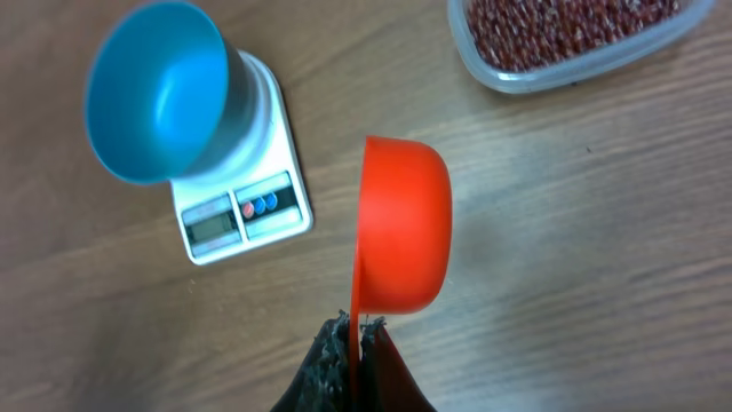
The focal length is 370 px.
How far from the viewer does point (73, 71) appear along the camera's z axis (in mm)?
523

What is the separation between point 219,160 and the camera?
1.140 ft

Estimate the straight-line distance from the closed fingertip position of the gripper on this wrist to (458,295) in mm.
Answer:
249

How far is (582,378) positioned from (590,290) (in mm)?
69

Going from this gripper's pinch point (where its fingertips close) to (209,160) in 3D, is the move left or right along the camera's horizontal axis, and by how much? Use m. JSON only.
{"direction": "left", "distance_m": 0.137}

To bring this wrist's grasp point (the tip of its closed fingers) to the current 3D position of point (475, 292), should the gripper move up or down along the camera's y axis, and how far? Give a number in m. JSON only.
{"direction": "down", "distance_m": 0.041}

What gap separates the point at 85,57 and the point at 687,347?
74.5 centimetres

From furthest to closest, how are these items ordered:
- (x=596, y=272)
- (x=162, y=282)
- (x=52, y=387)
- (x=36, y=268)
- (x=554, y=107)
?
(x=36, y=268) → (x=52, y=387) → (x=162, y=282) → (x=554, y=107) → (x=596, y=272)

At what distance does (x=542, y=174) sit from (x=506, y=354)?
154mm

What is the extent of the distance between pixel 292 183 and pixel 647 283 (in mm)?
311

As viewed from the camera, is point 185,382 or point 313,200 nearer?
point 313,200

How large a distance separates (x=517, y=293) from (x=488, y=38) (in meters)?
0.210

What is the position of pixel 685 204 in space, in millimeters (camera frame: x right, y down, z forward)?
(244, 0, 277)

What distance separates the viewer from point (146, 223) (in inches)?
17.73

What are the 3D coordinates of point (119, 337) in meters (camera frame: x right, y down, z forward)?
(-0.296, 0.161, 0.448)

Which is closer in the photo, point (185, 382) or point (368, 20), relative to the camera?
point (368, 20)

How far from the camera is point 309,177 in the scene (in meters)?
0.384

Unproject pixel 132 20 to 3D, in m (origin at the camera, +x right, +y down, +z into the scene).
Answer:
(-0.215, -0.171, 0.342)

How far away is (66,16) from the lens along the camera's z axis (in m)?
0.540

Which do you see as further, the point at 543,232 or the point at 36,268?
the point at 36,268

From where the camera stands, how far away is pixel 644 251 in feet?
0.928

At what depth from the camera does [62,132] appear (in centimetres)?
51.9

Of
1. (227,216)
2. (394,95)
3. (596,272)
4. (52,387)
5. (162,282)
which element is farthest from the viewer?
(52,387)

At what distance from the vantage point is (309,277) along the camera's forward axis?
374mm

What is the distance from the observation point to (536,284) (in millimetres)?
306

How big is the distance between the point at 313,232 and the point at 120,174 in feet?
0.603

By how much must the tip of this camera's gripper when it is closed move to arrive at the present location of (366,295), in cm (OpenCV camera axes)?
(0.1, -0.8, 1.4)
